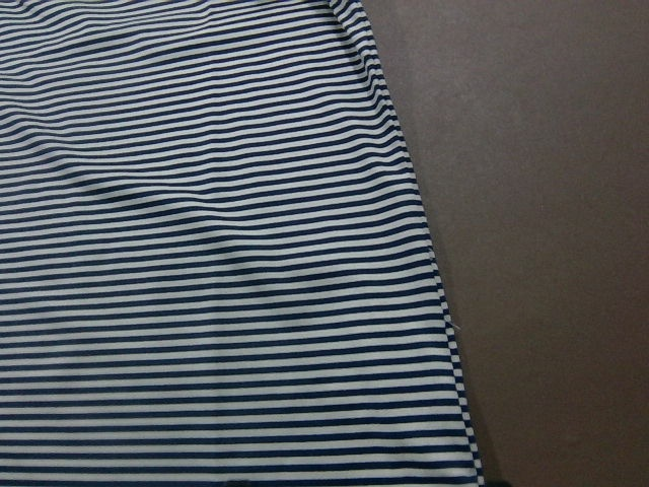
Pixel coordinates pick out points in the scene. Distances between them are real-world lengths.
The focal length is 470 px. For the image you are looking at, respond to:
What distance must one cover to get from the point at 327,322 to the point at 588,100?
178 mm

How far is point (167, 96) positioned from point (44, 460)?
8.39 inches

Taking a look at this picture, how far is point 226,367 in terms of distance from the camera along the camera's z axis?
0.763 ft

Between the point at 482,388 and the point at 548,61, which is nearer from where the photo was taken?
the point at 482,388

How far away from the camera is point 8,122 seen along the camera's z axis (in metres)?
0.304

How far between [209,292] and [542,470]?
0.175 meters

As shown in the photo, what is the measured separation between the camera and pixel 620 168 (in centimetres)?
23.1

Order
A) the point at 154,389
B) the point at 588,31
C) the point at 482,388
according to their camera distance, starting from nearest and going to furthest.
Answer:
the point at 482,388 → the point at 154,389 → the point at 588,31

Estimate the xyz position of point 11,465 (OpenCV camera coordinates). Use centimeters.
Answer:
(-15.9, 11.3, 23.6)

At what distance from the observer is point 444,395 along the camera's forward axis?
0.681 feet

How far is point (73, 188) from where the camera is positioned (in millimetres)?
283

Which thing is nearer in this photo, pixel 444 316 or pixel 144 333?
pixel 444 316

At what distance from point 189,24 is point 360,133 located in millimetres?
144

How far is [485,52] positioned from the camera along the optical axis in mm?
264

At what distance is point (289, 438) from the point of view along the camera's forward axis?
0.715ft

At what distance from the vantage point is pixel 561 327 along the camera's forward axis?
8.44 inches

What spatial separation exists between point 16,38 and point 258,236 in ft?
0.803

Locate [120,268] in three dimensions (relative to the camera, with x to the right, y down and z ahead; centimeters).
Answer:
(-11.4, 1.5, 26.0)

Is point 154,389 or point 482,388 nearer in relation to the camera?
point 482,388

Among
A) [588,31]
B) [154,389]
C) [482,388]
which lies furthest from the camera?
[588,31]

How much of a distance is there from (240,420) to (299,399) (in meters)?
0.030

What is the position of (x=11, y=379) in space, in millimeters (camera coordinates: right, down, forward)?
(-169, 74, 251)

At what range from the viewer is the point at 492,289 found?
22.5 centimetres
